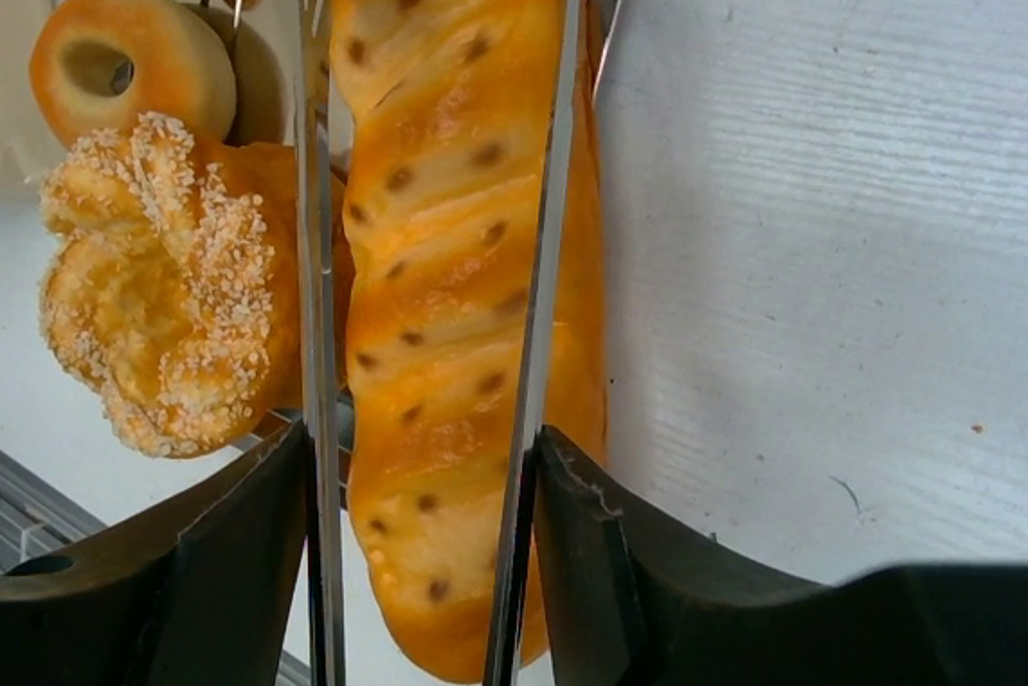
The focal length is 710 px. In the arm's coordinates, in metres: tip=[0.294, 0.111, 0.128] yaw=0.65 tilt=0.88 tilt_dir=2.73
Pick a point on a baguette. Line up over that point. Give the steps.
Baguette: at (445, 13)
Spot straight below the gripper: (547, 386)
Error right in the picture ~ -0.032 m
Error up in the picture ~ 0.107 m
Picture right, in the arm's axes = (cos(yaw), sin(yaw)) = (cos(0.65), sin(0.65)) = (0.796, 0.605)
Picture up, in the arm's axes = (-sin(yaw), cos(yaw)) = (-0.605, 0.796)
Move = error right * picture right + error up * picture up = -0.032 * (0.796, 0.605) + 0.107 * (-0.605, 0.796) = (-0.090, 0.066) m
Goal = tip + move = (0.294, 0.111) + (-0.090, 0.066) = (0.204, 0.177) m
Distance to move = sqrt((-0.090)**2 + 0.066**2) = 0.112 m
Lined up before the move (within 0.02 m)? 0.112 >= 0.02, so no
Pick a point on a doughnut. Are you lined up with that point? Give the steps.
Doughnut: at (117, 31)
Spot straight below the gripper: (547, 386)
Error right in the picture ~ -0.194 m
Error up in the picture ~ 0.128 m
Picture right, in the arm's axes = (cos(yaw), sin(yaw)) = (cos(0.65), sin(0.65)) = (0.796, 0.605)
Picture up, in the arm's axes = (-sin(yaw), cos(yaw)) = (-0.605, 0.796)
Move = error right * picture right + error up * picture up = -0.194 * (0.796, 0.605) + 0.128 * (-0.605, 0.796) = (-0.232, -0.015) m
Goal = tip + move = (0.294, 0.111) + (-0.232, -0.015) = (0.062, 0.096) m
Distance to move = sqrt((-0.232)**2 + (-0.015)**2) = 0.232 m
Lined up (within 0.02 m)? 0.232 >= 0.02, so no
